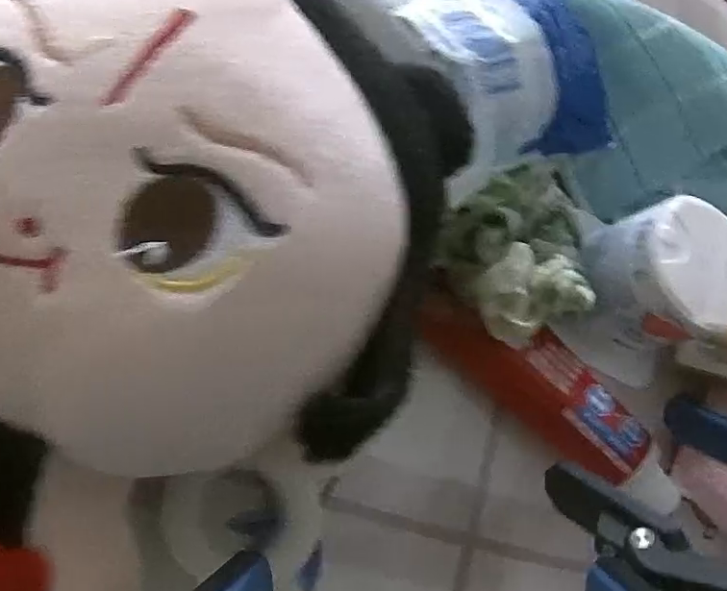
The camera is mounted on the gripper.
Depth estimate for the black-haired plush doll at pixel column 112, row 191, please. Use inches. Digits only. Not visible? Then just say NOT_FOUND.
5
Which is closer to the camera if you compare the point at column 375, row 242 and the point at column 214, row 169?
point at column 214, row 169
